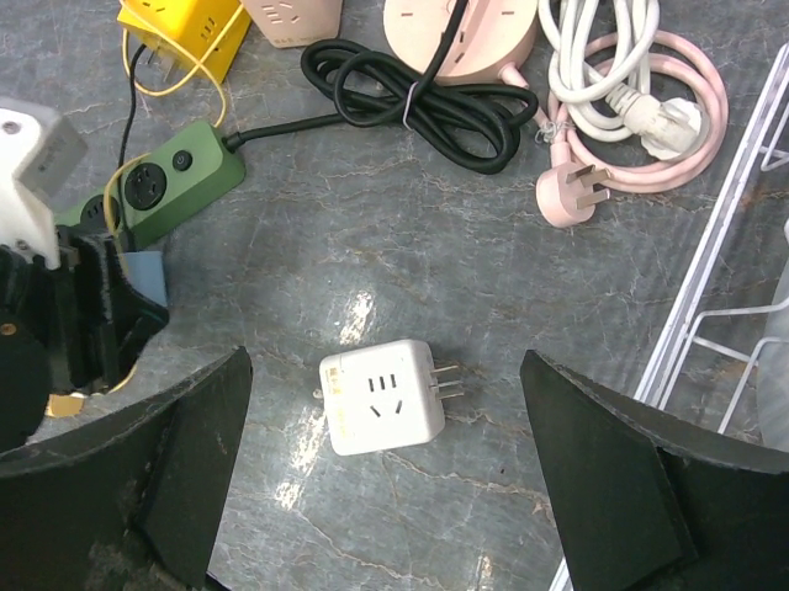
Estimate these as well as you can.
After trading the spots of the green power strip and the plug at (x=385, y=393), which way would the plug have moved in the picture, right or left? Left
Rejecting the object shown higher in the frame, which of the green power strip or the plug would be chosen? The plug
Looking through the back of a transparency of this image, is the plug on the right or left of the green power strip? Left
